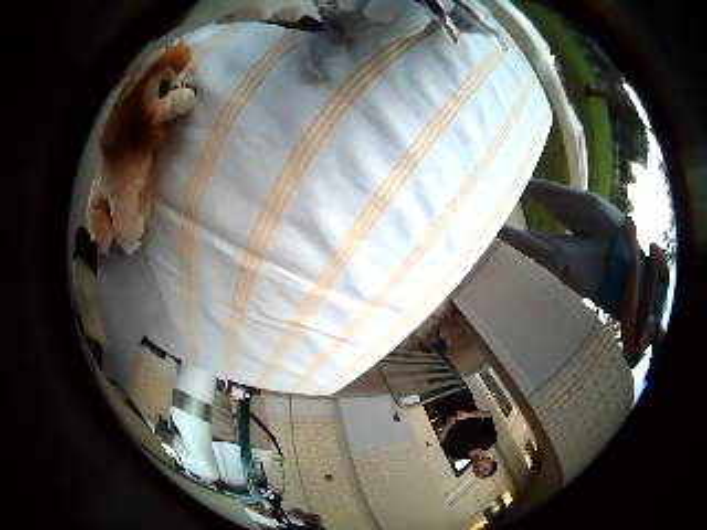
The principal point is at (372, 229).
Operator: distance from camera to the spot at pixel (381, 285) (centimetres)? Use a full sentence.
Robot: The z-distance from the camera to the spot at pixel (381, 285) is 16.7 cm.
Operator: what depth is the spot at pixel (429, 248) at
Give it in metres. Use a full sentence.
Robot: Along the camera's viewing axis, the spot at pixel (429, 248) is 0.162 m out.
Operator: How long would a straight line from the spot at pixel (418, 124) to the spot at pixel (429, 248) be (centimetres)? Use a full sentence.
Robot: As the crow flies, the spot at pixel (418, 124) to the spot at pixel (429, 248) is 11.3 cm.
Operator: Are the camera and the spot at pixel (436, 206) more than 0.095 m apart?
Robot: yes
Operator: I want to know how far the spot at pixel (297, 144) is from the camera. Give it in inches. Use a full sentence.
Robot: From the lens, the spot at pixel (297, 144) is about 3.6 in away.
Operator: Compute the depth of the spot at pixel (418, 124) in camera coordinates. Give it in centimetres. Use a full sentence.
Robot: From the lens, the spot at pixel (418, 124) is about 10.5 cm away.
